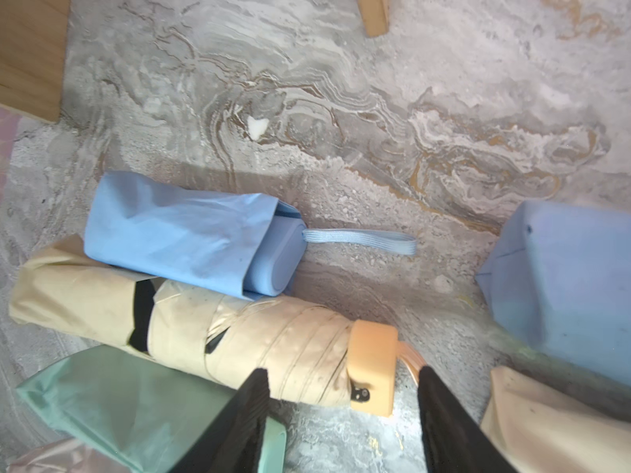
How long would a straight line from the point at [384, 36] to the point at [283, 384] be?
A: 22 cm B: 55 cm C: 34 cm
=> A
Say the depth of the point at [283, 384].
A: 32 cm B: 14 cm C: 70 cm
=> B
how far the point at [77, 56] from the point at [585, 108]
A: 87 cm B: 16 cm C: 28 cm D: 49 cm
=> D
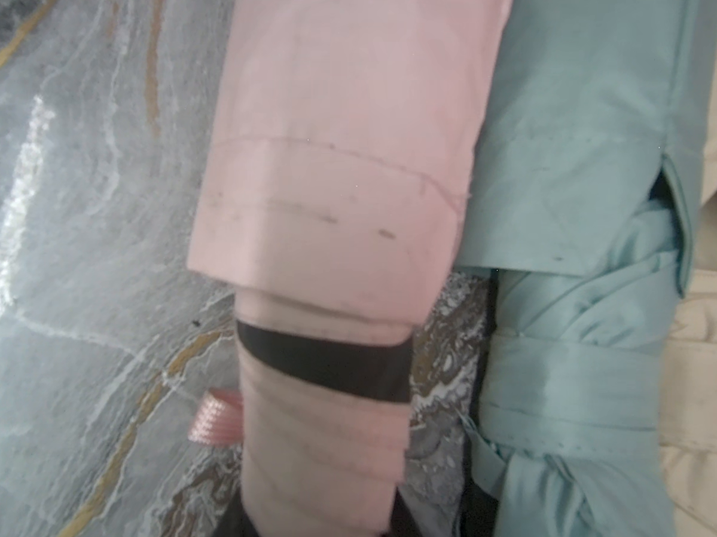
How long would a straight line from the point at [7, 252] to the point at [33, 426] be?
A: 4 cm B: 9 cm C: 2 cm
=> A
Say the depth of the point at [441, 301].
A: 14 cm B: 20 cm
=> A
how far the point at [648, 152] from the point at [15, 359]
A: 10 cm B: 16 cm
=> B
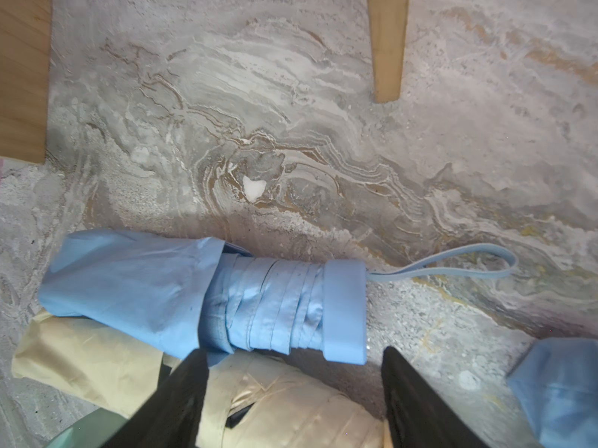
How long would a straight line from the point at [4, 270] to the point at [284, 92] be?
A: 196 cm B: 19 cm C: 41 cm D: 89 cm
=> C
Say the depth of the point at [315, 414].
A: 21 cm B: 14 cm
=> B
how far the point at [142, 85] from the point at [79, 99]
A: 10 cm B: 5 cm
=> A
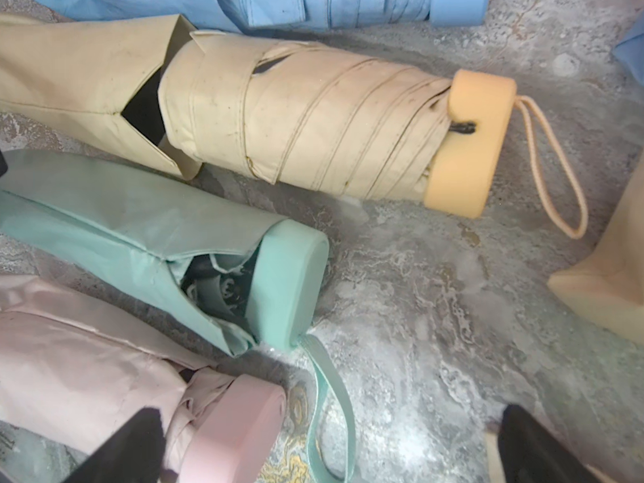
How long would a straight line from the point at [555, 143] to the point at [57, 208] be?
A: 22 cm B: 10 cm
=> A
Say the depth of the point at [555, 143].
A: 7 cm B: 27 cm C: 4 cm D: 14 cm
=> D
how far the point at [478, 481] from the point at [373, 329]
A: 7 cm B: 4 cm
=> A
